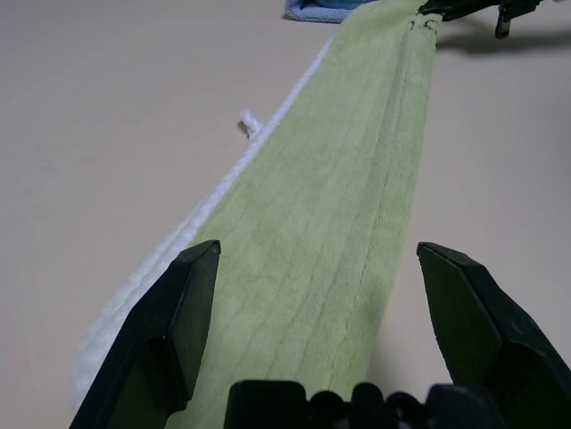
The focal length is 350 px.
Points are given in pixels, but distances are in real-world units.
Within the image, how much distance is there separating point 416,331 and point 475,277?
3.85 inches

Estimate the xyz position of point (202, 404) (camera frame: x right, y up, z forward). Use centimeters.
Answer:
(-3.6, -8.1, 15.2)

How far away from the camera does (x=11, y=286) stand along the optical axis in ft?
0.69

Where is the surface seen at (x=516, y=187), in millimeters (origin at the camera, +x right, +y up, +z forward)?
(163, 21, 246)

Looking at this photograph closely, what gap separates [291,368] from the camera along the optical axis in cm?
16.4

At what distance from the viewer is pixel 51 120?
346mm

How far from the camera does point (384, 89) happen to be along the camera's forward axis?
0.33 meters

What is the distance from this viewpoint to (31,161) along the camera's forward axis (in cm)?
29.8

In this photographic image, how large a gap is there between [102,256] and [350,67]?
0.30 m

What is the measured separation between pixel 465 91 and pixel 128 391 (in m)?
0.38

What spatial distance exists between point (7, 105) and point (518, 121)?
50.6 cm

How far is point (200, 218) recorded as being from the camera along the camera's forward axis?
0.24 metres

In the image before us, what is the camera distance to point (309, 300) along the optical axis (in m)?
0.19

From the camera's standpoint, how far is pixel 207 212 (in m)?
0.24

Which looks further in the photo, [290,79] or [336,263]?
[290,79]

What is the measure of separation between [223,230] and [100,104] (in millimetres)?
240

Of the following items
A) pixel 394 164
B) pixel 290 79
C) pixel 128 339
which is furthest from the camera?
pixel 290 79

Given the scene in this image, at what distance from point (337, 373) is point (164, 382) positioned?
0.347 feet

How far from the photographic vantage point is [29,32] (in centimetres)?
53.5

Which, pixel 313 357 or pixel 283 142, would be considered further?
pixel 283 142

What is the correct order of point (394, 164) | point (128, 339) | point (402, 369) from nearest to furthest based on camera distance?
point (128, 339) → point (402, 369) → point (394, 164)

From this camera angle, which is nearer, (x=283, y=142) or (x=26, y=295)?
(x=26, y=295)

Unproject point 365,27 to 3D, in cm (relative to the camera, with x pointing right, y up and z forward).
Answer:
(9.6, 23.0, 42.1)
